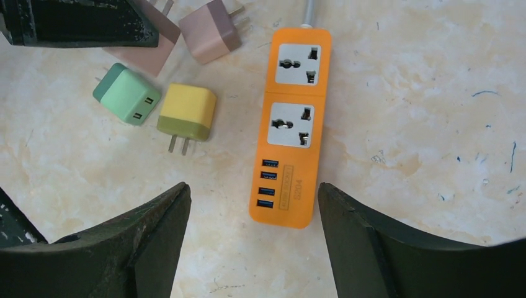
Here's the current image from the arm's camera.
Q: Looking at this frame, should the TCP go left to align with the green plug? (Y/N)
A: Y.
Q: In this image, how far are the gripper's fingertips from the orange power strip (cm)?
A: Approximately 7.7 cm.
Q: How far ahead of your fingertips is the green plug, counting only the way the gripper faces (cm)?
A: Approximately 11.5 cm.
